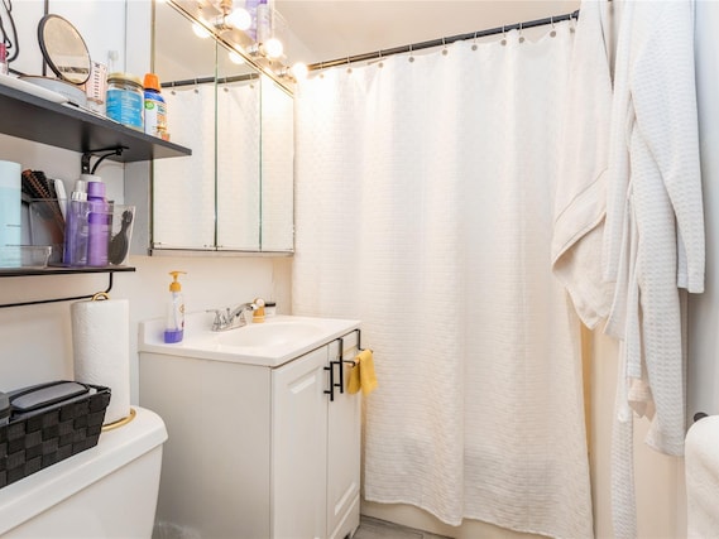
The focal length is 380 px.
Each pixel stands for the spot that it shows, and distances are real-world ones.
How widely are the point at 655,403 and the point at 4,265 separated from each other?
1338mm

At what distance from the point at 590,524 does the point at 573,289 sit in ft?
3.05

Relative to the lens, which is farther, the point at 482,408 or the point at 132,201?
the point at 482,408

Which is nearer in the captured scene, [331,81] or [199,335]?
[199,335]

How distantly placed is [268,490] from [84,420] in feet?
1.78

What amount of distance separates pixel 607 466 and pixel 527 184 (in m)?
1.10

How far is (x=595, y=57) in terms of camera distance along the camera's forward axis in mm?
1228

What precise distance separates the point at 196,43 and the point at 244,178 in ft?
1.64

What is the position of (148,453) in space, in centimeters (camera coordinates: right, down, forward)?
(-49, 43, 91)

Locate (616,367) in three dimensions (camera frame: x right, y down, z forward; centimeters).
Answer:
(86, 33, 124)

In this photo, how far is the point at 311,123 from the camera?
6.09ft

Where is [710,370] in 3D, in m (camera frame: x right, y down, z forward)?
(0.72, 0.21, 0.75)

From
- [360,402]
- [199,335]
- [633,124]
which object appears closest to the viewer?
[633,124]

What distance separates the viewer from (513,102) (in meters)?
1.52

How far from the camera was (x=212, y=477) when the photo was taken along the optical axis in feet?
3.81

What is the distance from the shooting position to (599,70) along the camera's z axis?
4.02 ft

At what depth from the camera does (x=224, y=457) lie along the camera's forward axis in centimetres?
115

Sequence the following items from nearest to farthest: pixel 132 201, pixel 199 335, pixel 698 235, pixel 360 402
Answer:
pixel 698 235, pixel 132 201, pixel 199 335, pixel 360 402

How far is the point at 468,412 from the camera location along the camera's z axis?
163 centimetres

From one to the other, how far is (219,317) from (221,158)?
623 millimetres

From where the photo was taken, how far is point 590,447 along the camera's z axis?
1.51m

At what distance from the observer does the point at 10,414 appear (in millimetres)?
683

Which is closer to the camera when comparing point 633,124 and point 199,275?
point 633,124
